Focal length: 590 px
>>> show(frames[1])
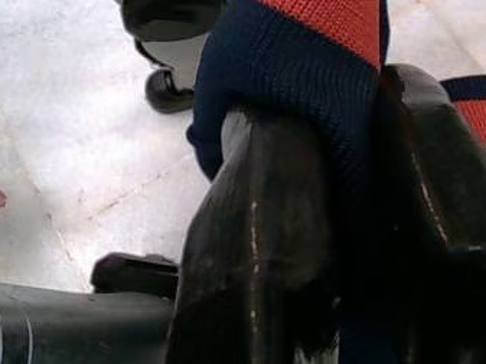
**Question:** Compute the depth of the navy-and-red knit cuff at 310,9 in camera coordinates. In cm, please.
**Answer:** It's about 7.3 cm away.

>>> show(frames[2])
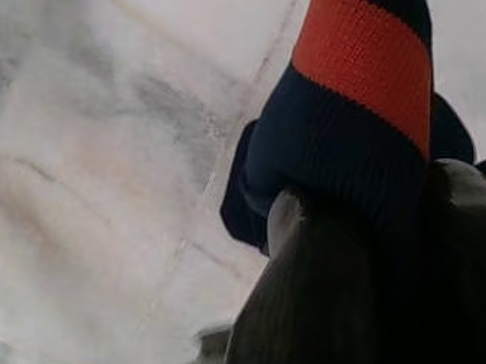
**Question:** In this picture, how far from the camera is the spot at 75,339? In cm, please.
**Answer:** About 70.0 cm.

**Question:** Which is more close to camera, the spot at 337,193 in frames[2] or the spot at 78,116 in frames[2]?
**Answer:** the spot at 337,193 in frames[2]

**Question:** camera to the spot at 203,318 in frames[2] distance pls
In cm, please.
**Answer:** It's about 66.6 cm away.

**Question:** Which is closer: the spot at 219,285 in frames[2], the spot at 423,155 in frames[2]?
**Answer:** It's the spot at 423,155 in frames[2].

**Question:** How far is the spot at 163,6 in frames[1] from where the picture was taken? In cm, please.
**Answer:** The camera is 39.8 cm from the spot at 163,6 in frames[1].

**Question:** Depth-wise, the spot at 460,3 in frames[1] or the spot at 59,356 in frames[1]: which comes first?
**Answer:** The spot at 59,356 in frames[1] is closer to the camera.

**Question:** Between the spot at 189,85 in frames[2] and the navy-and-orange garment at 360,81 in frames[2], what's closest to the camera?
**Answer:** It looks like the navy-and-orange garment at 360,81 in frames[2] is nearer.

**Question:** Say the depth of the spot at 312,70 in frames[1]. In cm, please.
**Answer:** I'd say 7.1 cm.

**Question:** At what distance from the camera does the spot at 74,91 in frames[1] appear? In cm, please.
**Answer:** I'd say 82.4 cm.

